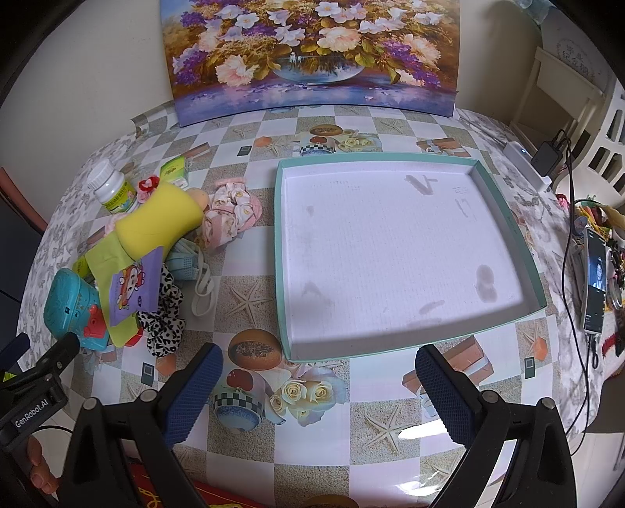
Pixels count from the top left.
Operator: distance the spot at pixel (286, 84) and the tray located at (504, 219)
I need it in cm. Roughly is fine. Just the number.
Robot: 44
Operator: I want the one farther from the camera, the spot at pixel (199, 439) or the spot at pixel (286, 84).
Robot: spot at pixel (286, 84)
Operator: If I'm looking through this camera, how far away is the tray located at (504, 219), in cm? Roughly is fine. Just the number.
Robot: 24
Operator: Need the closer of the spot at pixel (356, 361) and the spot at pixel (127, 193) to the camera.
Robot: spot at pixel (356, 361)
